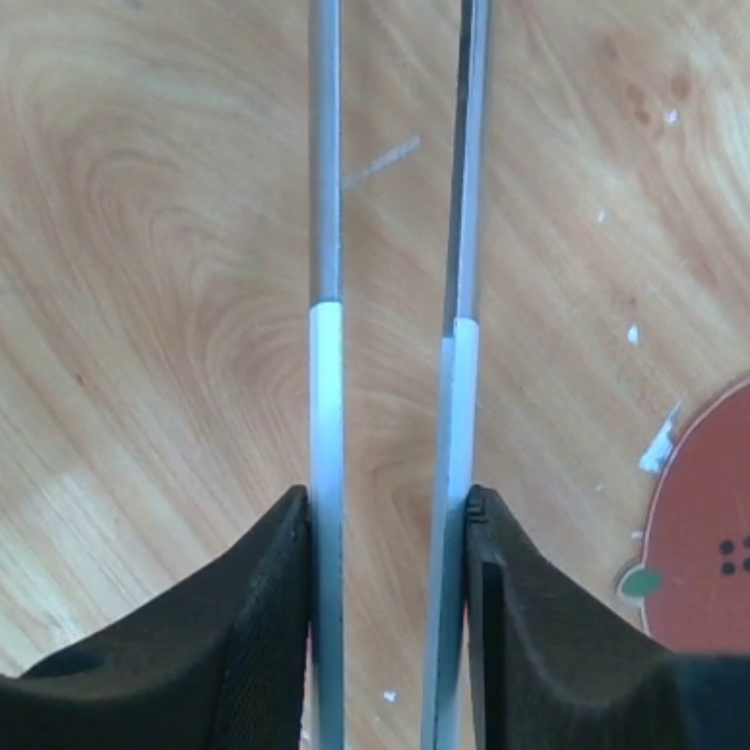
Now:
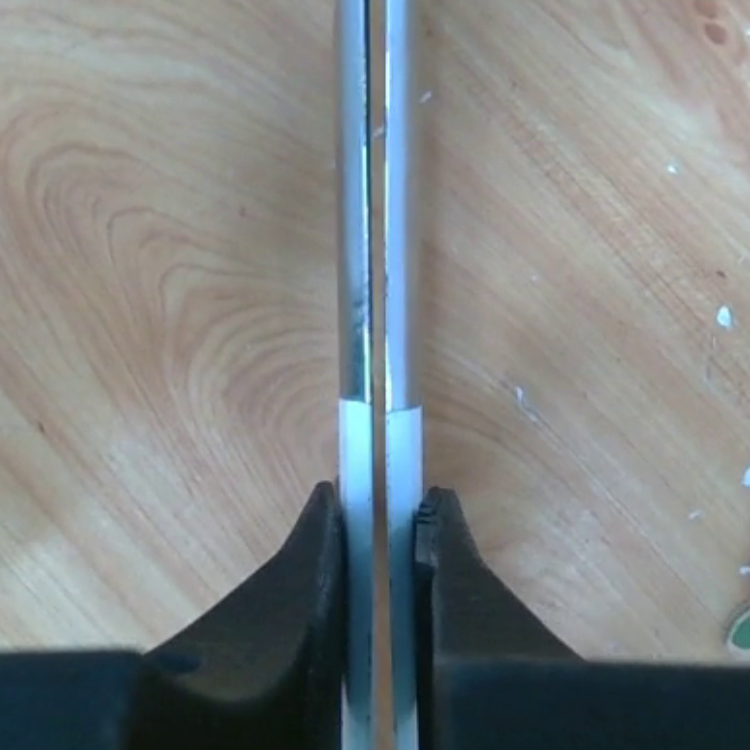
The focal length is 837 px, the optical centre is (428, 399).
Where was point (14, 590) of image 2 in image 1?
[43, 510]
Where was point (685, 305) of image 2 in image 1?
[603, 323]
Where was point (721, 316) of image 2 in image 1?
[630, 334]
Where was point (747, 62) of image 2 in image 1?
[664, 140]
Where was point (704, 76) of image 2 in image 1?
[630, 147]
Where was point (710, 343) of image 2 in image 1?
[620, 354]
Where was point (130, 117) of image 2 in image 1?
[177, 134]
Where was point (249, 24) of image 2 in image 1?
[279, 70]
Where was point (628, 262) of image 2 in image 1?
[563, 286]
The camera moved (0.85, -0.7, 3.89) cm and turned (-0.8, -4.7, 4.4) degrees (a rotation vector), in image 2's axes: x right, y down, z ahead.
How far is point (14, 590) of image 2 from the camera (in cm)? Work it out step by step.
Match in image 1: (43, 510)
Lens distortion: small
With the camera's turn undone = (43, 510) rotated by (0.8, 4.7, -4.4) degrees = (133, 520)
Disparity in x = 133 - 14 = 119 px
Pixels from centre = 133 - 428 = -295 px
Depth = (focal length * move right - pixels from centre * move ahead) / disparity = (837 * 0.85 - (-295) * 3.89) / 119 = (711.45 - (-1147.55)) / 119 = 1859 / 119 = 15.6 cm
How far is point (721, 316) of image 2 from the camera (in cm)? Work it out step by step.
Match in image 1: (630, 334)
Lens distortion: small
With the camera's turn undone = (630, 334) rotated by (0.8, 4.7, -4.4) degrees = (698, 302)
Disparity in x = 698 - 721 = -23 px
Pixels from centre = 698 - 428 = 270 px
Depth = (focal length * move right - pixels from centre * move ahead) / disparity = (837 * 0.85 - 270 * 3.89) / (-23) = (711.45 - 1050.3) / (-23) = -338.85 / (-23) = 14.7 cm
